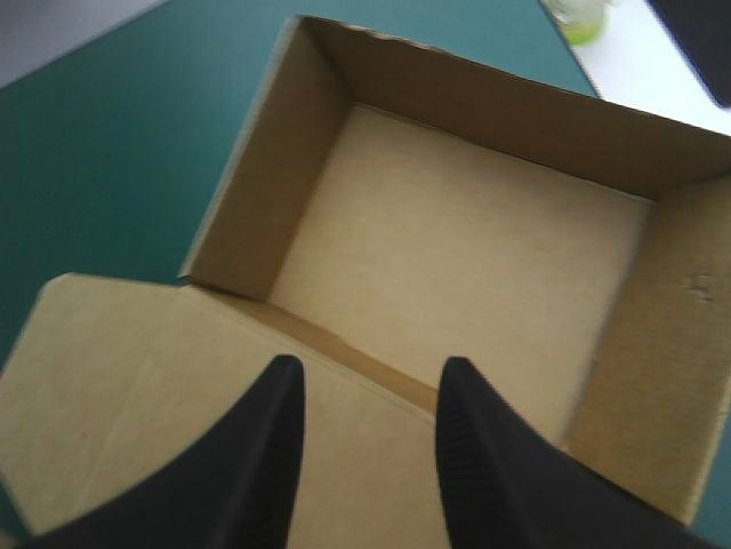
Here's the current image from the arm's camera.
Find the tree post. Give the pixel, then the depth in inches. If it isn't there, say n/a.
n/a
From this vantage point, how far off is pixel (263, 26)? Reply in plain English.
Seen from the camera, pixel (263, 26) lies at a depth of 19.9 inches.
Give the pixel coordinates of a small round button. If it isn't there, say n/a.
n/a
